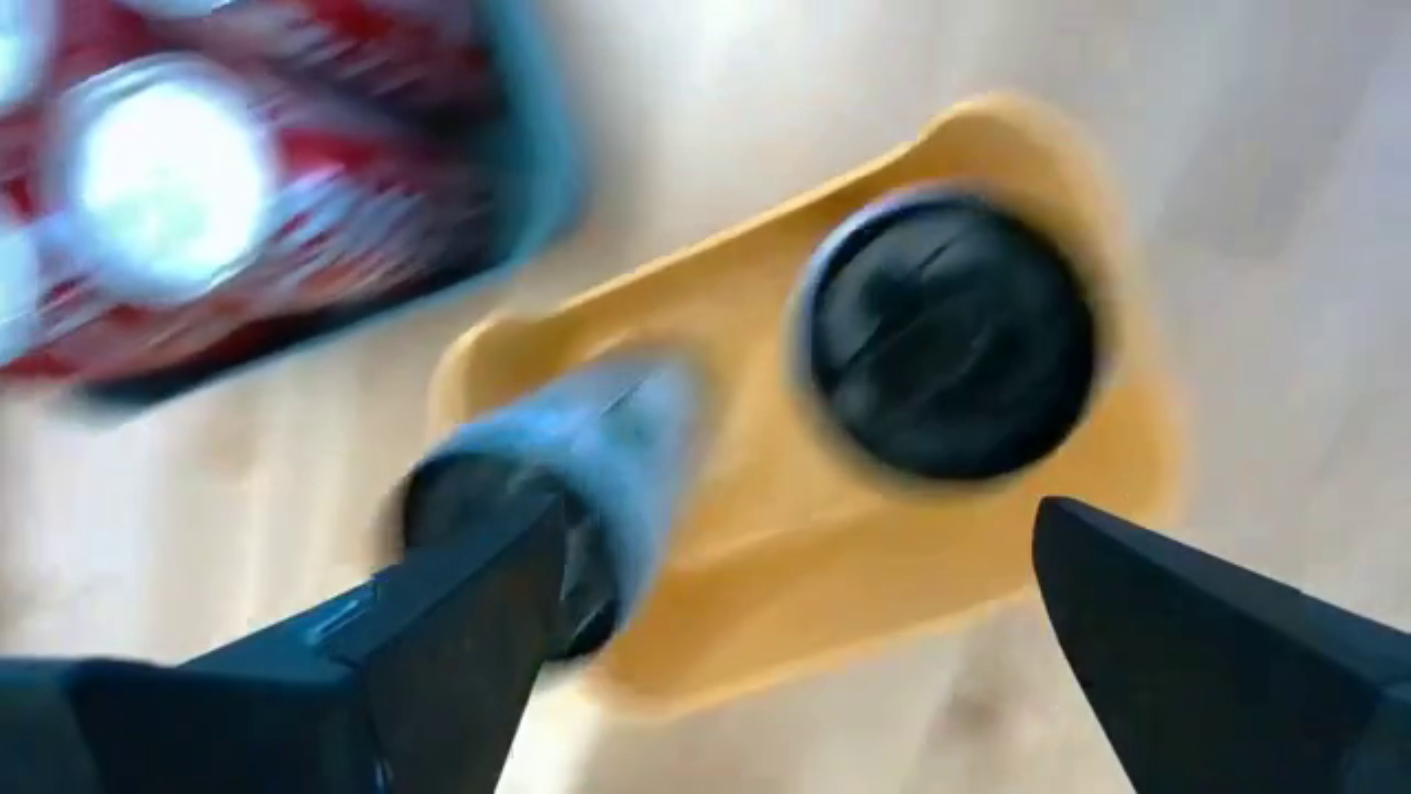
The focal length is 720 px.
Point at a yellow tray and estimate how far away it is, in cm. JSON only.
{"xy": [834, 554], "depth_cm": 28.4}
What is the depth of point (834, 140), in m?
0.27
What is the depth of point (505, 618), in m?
0.09
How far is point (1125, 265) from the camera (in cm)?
26.6
